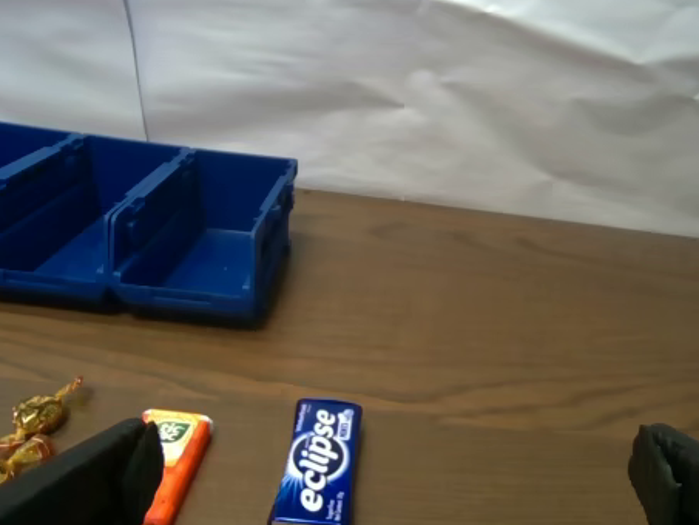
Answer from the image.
* **the surface at (432,464) to the surface at (366,484) straight line:** 1.7 in
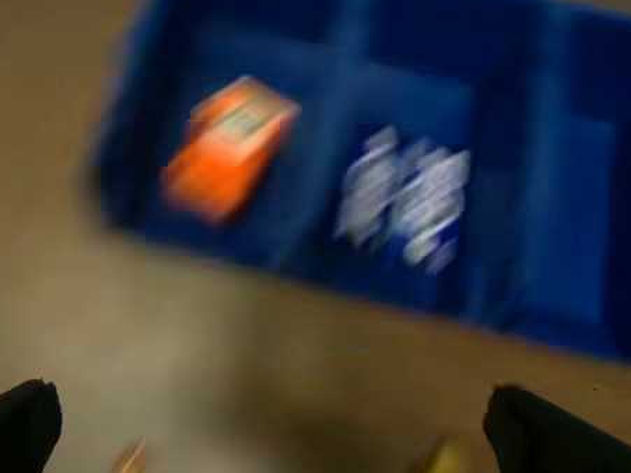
* **the surface at (220,456) to the surface at (481,87) straight line:** 10.2 in
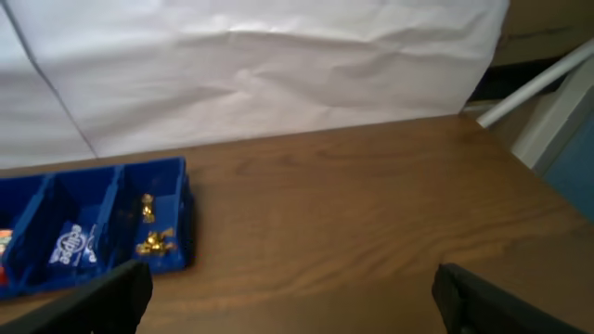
* **the surface at (298,19) to the surface at (395,150) straight line:** 12.4 in
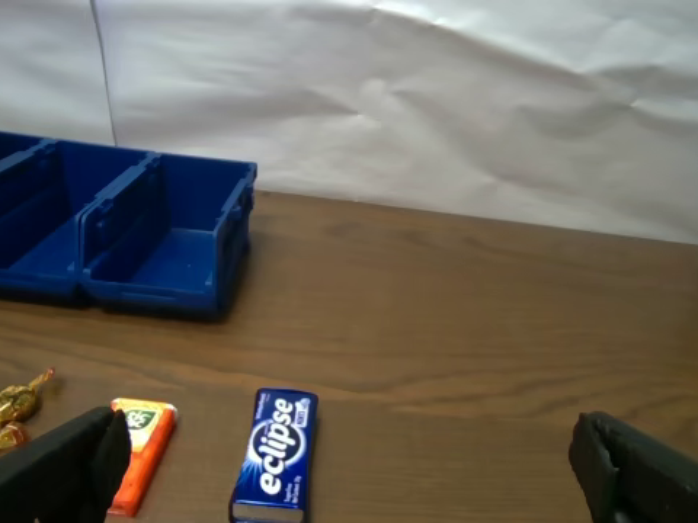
* **the surface at (419,343) to the surface at (524,279) straight line:** 7.0 in
